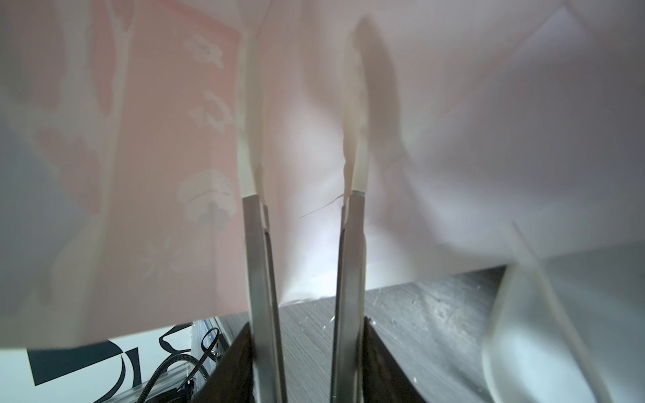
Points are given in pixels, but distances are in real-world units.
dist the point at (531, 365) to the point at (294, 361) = 0.21 m
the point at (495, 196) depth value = 0.10 m
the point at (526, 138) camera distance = 0.09 m
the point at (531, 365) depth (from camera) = 0.10 m
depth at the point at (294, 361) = 0.24 m
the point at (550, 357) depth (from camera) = 0.09 m
